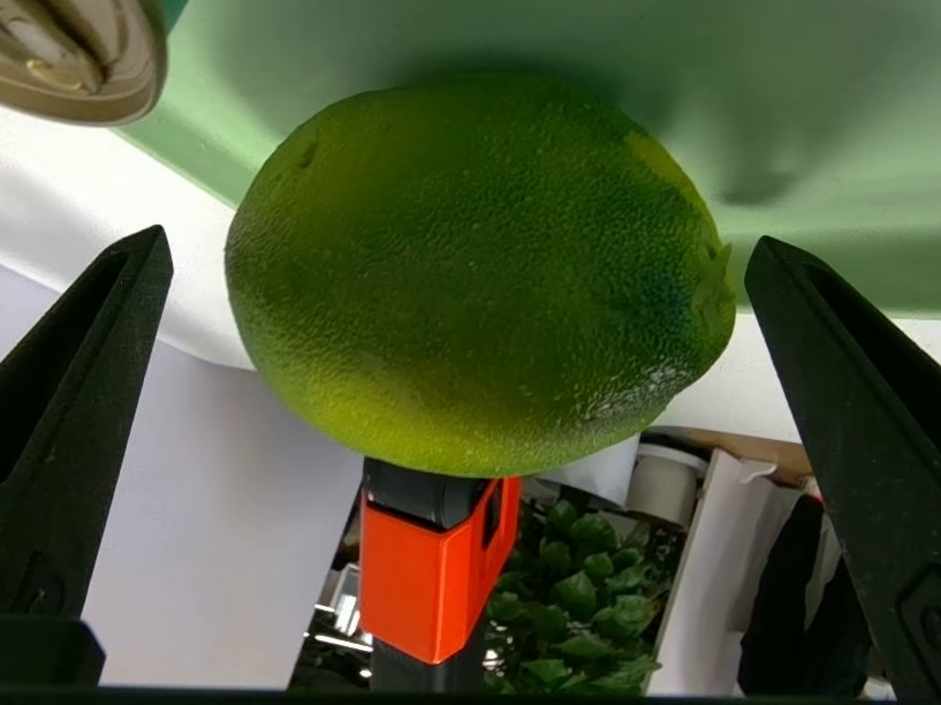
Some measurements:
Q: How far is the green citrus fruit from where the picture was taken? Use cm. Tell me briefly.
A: The green citrus fruit sits about 9.3 cm away.
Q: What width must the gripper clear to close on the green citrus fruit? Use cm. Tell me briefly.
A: It's about 6.9 cm across.
